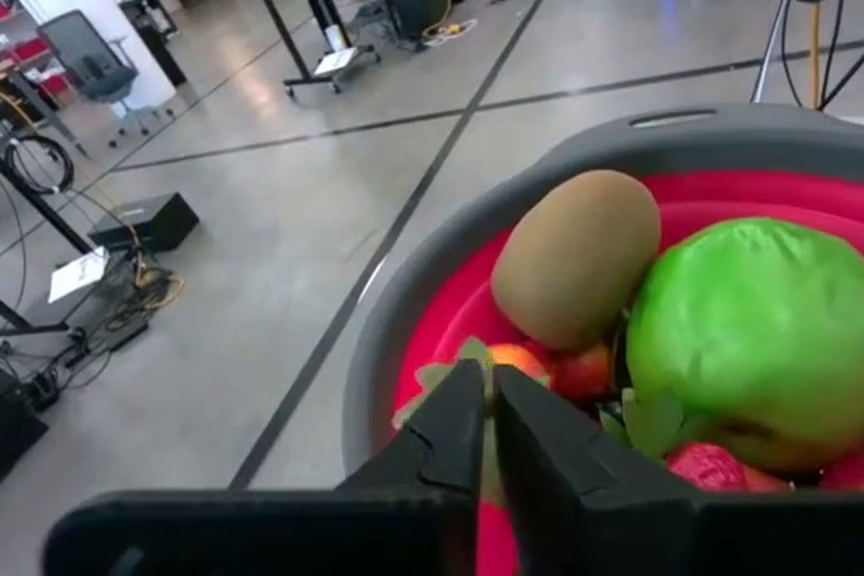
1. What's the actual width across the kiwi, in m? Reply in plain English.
Roughly 0.047 metres.
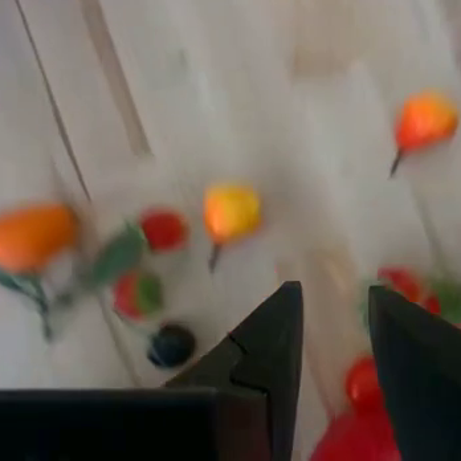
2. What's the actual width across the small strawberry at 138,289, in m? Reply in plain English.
Roughly 0.025 metres.
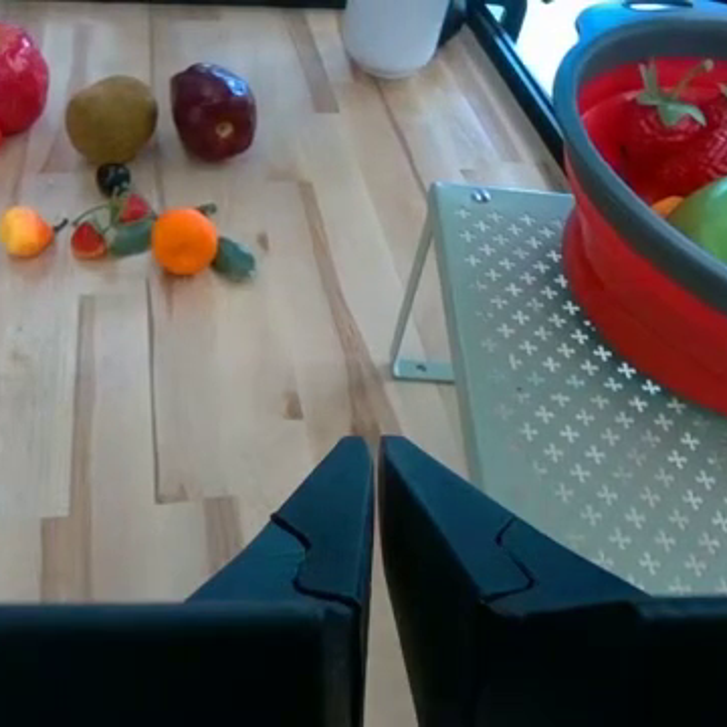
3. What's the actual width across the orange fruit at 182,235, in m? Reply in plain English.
Roughly 0.042 metres.
